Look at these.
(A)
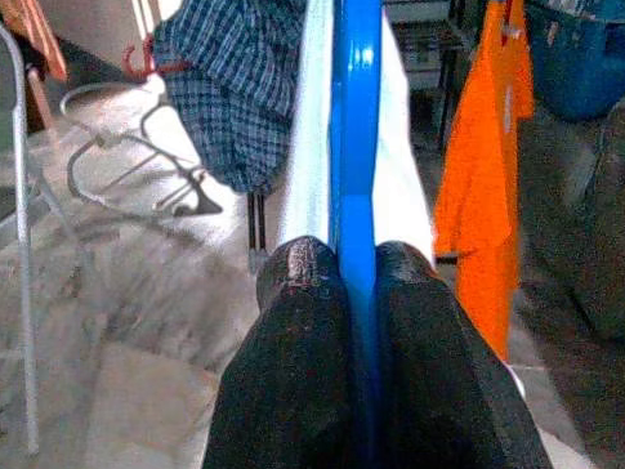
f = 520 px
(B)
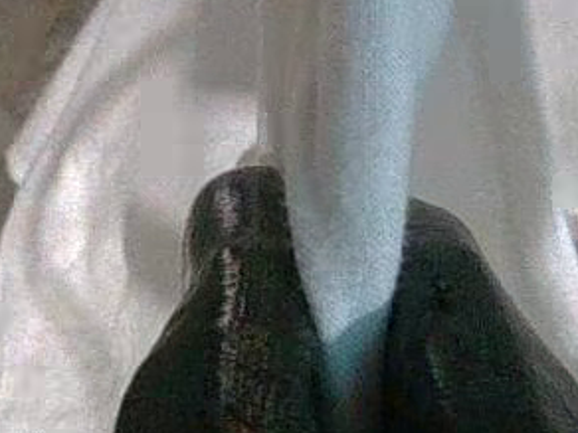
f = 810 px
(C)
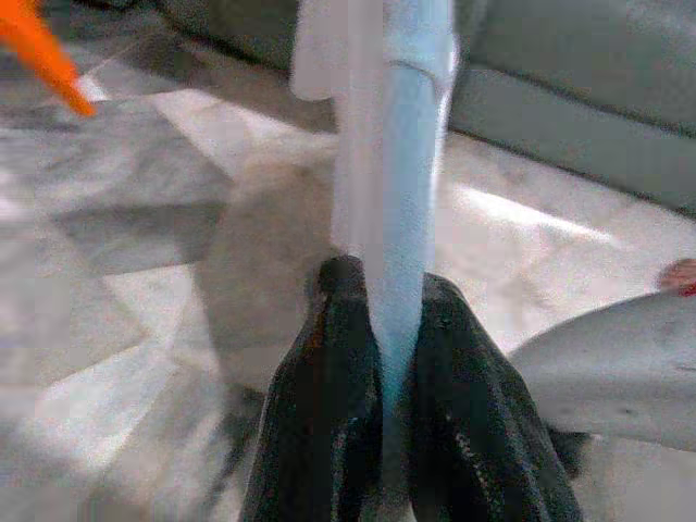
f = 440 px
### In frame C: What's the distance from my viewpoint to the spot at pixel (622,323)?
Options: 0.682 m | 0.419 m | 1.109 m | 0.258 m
0.258 m

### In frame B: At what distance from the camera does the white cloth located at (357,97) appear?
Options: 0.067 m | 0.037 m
0.067 m

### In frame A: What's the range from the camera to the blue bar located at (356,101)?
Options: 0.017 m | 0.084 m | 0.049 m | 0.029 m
0.084 m

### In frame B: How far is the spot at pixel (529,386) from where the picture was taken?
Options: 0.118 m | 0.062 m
0.062 m

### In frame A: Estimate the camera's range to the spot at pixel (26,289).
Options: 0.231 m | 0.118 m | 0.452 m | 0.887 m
0.887 m

